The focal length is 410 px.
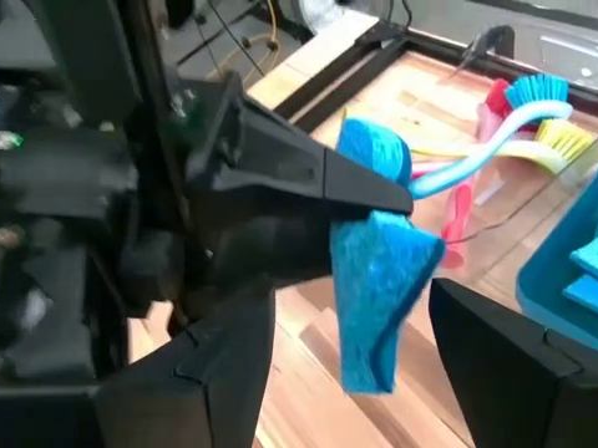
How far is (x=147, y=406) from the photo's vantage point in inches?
1.70

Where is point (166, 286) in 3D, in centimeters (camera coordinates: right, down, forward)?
(-4.4, 2.1, 13.7)

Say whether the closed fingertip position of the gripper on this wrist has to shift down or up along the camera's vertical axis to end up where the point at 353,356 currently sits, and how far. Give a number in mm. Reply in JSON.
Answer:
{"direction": "down", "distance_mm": 24}

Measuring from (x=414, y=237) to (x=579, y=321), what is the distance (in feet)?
1.008

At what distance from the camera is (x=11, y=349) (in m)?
0.094

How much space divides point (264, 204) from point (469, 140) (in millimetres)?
417

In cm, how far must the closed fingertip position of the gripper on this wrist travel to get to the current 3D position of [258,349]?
3.4

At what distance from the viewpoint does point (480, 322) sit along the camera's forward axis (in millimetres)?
77

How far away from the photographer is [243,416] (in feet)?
0.254

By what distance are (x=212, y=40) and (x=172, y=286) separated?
2.861 meters

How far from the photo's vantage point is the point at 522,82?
1.270ft

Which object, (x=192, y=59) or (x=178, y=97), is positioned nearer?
(x=178, y=97)

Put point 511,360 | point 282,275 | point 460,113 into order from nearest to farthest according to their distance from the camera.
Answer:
point 511,360 → point 282,275 → point 460,113

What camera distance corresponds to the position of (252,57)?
2.389 metres

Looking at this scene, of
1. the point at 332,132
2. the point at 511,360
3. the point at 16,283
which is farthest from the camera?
the point at 332,132

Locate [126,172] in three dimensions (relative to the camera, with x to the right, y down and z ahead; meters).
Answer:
(-0.054, -0.016, 0.130)

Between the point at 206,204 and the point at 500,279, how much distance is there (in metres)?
0.338

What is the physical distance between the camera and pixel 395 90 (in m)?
0.569

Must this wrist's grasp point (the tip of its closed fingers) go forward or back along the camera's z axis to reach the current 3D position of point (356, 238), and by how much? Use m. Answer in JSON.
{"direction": "forward", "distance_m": 0.027}

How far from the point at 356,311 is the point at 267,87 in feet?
2.002

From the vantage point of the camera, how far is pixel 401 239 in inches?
4.52

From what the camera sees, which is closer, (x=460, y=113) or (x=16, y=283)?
(x=16, y=283)

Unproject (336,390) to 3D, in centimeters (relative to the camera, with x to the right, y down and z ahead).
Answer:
(3.6, 15.4, 37.3)

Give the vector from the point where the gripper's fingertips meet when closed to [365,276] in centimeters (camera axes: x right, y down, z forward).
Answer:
(0.4, -0.2, 1.3)

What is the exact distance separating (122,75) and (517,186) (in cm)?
42.6

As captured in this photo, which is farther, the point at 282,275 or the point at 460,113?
the point at 460,113

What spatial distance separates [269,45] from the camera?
93.79 inches
